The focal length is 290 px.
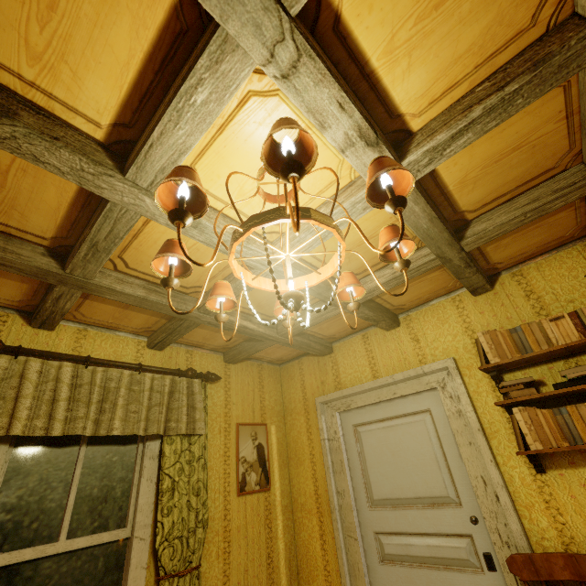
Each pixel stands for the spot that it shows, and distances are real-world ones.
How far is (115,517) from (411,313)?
2.95m

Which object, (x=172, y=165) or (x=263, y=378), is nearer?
(x=172, y=165)

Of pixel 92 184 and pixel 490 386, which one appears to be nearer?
pixel 92 184

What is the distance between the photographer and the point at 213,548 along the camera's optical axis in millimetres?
2424

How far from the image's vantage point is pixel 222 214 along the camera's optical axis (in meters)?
1.59

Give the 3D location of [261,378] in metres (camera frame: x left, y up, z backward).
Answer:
(0.39, -1.05, -3.60)

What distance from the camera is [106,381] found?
2240mm

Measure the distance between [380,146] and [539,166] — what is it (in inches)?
39.7

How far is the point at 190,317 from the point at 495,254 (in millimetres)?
2397

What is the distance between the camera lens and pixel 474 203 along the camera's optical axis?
1746mm

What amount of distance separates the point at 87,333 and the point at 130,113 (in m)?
1.98

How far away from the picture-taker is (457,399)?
94.3 inches

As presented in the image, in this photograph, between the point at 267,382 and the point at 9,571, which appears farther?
the point at 267,382

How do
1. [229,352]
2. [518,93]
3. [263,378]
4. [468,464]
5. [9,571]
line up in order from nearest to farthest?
[518,93], [9,571], [468,464], [229,352], [263,378]

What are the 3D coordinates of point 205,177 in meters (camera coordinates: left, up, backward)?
(0.42, 0.55, -1.39)

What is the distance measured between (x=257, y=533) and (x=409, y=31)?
367 cm

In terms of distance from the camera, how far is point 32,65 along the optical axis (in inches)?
38.1

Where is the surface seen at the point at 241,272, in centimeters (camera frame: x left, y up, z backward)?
(22, 9, -125)

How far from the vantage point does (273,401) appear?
358 cm

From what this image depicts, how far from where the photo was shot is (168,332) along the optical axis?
251 centimetres

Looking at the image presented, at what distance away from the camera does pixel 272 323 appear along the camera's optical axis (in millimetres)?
1071

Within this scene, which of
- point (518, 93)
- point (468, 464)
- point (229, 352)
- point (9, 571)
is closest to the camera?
point (518, 93)

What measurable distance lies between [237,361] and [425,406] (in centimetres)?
195
